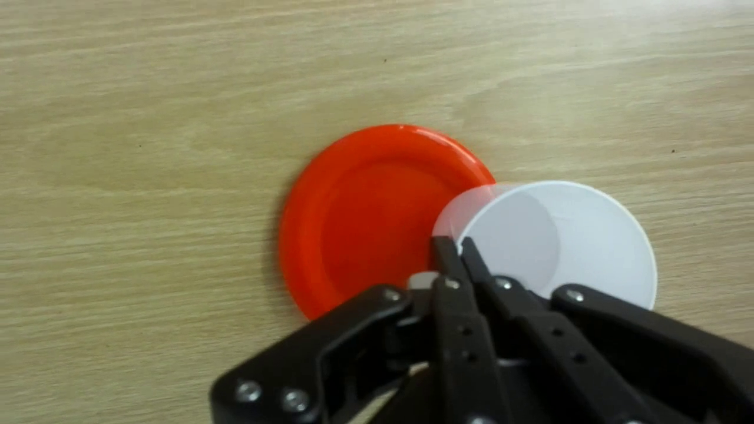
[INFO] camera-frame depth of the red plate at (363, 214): 255mm
